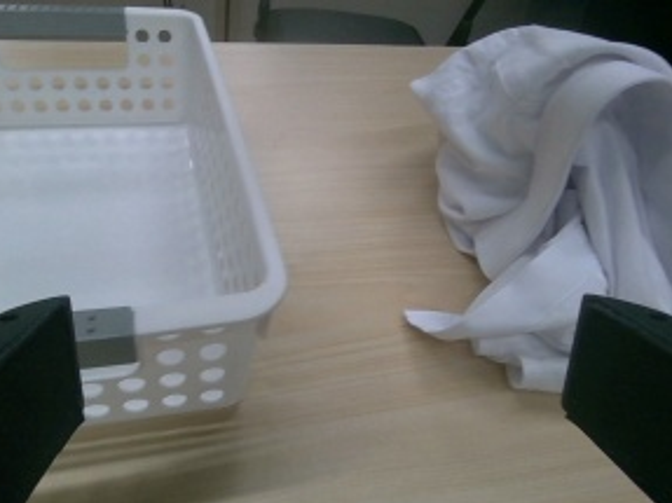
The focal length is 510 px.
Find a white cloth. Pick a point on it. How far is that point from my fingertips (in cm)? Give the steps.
Where the fingertips would meet: at (315, 314), depth ≈ 11.4 cm
White cloth: at (563, 108), depth ≈ 21.7 cm
Forward = object depth - fingertip depth = 21.7 - 11.4 = 10.3 cm
Right of the fingertips ≈ 11.6 cm
Down from the fingertips ≈ -8.2 cm
Total distance = √(forward² + right² + down²) = √(10.3² + 11.6² + (-8.2)²) = 17.5 cm
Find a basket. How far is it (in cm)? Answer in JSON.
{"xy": [15, 169], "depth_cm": 30.8}
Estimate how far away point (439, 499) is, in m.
0.19
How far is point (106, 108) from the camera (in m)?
0.34
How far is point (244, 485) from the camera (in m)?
0.19
